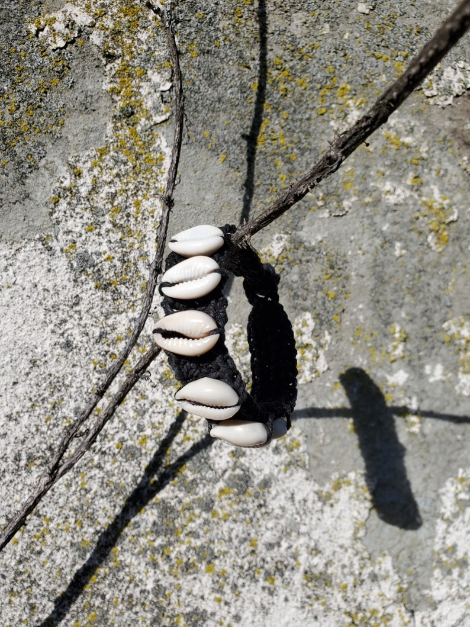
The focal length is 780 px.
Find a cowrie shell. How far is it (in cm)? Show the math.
Location: (209, 399)
Opposite edges: (176, 392), (239, 405)
Span in the image = √((239 - 176)² + (405 - 392)²) = 64 px
Real span ≈ 1.9 cm
Distance = focal length × real span / span in the image = 780 × 1.9 / 64 = 23.2 cm
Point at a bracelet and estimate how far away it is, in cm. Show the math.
Location: (208, 337)
Opposite edges: (195, 226), (257, 446)
Span in the image = √((257 - 195)² + (446 - 226)²) = 229 px
Real span ≈ 6.8 cm
Distance = focal length × real span / span in the image = 780 × 6.8 / 229 = 23.2 cm
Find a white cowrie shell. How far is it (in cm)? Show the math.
Location: (189, 332)
Opposite edges: (153, 332), (218, 333)
Span in the image = √((218 - 153)² + (333 - 332)²) = 65 px
Real span ≈ 1.9 cm
Distance = focal length × real span / span in the image = 780 × 1.9 / 65 = 22.8 cm
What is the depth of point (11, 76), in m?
0.317
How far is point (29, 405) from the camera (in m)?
0.303
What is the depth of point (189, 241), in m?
0.236
